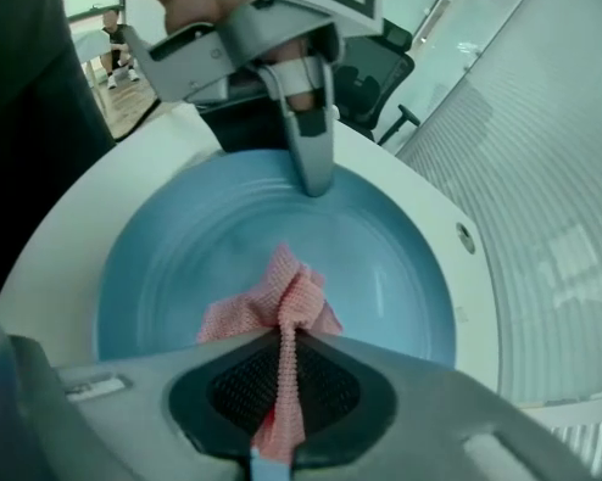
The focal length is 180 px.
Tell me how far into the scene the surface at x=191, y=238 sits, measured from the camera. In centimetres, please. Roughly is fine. 11 cm
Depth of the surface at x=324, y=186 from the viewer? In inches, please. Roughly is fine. 6 in
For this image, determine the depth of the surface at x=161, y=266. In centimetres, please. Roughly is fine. 10 cm
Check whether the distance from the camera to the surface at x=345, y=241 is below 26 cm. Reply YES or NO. YES
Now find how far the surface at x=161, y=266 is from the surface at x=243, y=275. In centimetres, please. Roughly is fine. 5 cm
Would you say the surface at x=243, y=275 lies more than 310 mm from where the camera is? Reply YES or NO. NO
